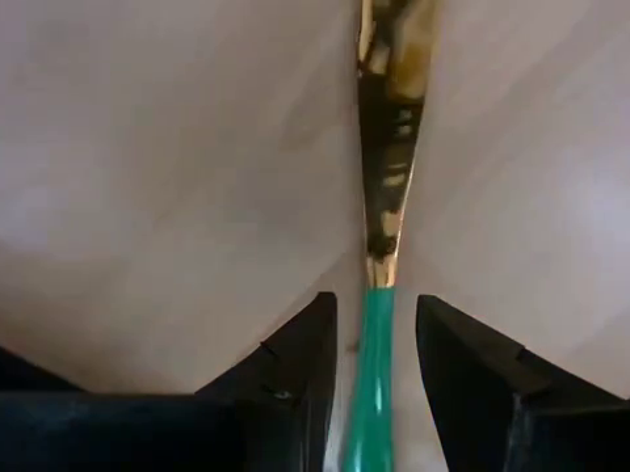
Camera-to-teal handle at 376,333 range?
6 in
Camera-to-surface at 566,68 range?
5 in
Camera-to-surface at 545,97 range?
5 in
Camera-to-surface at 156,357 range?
6 in
